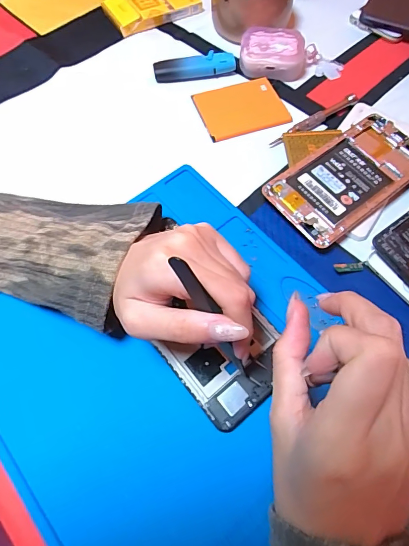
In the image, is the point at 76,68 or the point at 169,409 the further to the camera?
the point at 76,68

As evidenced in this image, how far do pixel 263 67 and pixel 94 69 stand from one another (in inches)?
7.45

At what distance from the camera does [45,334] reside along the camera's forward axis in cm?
26.8

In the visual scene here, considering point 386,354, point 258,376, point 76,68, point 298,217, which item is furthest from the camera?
point 76,68

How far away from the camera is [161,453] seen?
0.789 ft

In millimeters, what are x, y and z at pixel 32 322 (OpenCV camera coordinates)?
(-121, 35, 272)

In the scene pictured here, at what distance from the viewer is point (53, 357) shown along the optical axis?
10.31 inches

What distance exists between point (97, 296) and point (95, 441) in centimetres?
9.2

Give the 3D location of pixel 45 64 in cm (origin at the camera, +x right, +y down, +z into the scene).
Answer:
(-16.7, -21.8, 39.1)

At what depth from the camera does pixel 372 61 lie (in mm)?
394

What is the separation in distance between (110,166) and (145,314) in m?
0.38

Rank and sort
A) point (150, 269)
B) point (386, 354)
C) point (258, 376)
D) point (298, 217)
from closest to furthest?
point (386, 354)
point (150, 269)
point (258, 376)
point (298, 217)

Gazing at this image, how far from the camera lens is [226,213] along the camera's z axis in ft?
1.01

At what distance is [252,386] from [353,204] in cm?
16.2

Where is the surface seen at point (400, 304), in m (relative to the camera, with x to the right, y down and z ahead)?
(0.145, 0.023, 0.276)

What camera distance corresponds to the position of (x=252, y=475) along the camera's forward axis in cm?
23.1

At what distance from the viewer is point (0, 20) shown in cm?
42.7

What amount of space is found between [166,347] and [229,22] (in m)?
0.36

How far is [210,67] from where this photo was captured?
372mm

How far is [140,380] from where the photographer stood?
257 mm

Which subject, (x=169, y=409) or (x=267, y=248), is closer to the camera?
(x=169, y=409)

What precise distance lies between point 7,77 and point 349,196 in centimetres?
36.3

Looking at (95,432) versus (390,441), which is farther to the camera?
(95,432)
